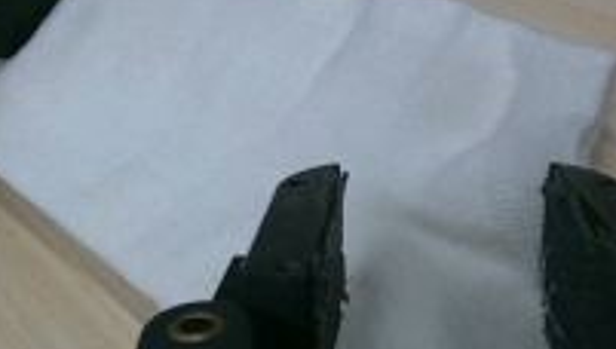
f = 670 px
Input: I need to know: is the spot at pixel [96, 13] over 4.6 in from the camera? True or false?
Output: True.
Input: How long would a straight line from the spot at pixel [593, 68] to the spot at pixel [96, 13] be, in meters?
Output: 0.120 m.
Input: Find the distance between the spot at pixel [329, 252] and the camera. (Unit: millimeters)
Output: 80 mm.
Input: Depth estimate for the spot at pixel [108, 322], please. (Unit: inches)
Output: 5.4 in.
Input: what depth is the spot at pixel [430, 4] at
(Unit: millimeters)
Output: 134 mm.
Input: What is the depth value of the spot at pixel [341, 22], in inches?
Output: 5.8 in.
